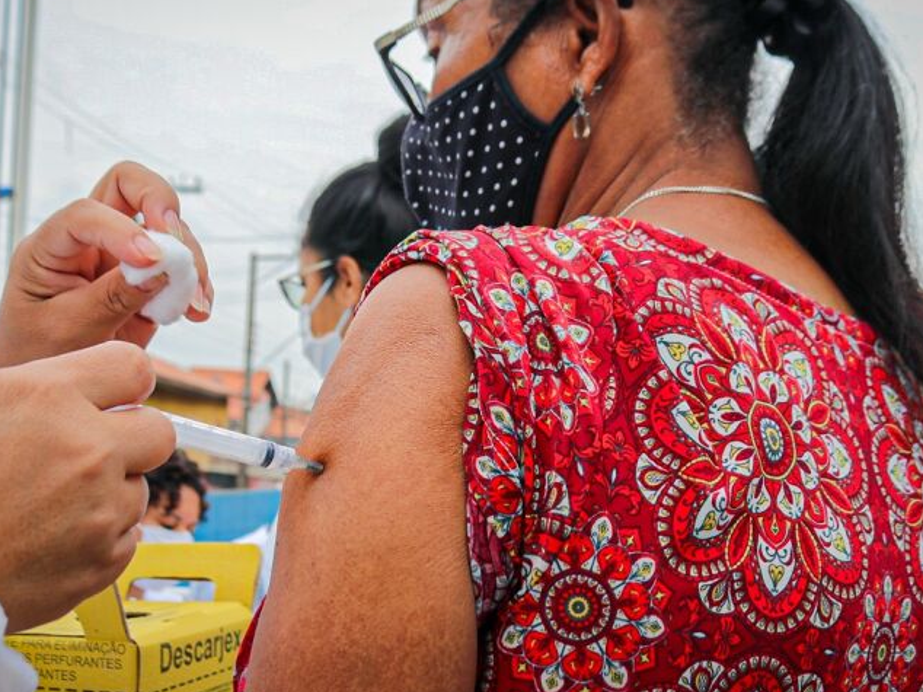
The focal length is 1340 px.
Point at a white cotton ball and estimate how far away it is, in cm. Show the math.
Position in the image: (176, 280)
Edges: (165, 325), (169, 235)
Size in pixels = sqrt((169 - 165)^2 + (325 - 235)^2) = 90 px
Actual size ≈ 4.2 cm
Distance from the camera = focal length * actual size / size in pixels = 1340 * 4.2 / 90 = 62.5 cm
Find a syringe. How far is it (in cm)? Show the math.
Position in the image: (239, 446)
Edges: (157, 410), (322, 471)
Size in pixels = sqrt((322 - 157)^2 + (471 - 410)^2) = 176 px
Actual size ≈ 6.9 cm
Distance from the camera = focal length * actual size / size in pixels = 1340 * 6.9 / 176 = 52.5 cm
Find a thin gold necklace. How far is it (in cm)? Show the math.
Position in the image: (693, 191)
Edges: (620, 210), (763, 197)
Size in pixels = sqrt((763 - 620)^2 + (210 - 197)^2) = 144 px
Actual size ≈ 7.5 cm
Distance from the camera = focal length * actual size / size in pixels = 1340 * 7.5 / 144 = 69.8 cm
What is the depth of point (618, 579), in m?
0.53
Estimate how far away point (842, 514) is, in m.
0.59
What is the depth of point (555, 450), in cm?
53.4
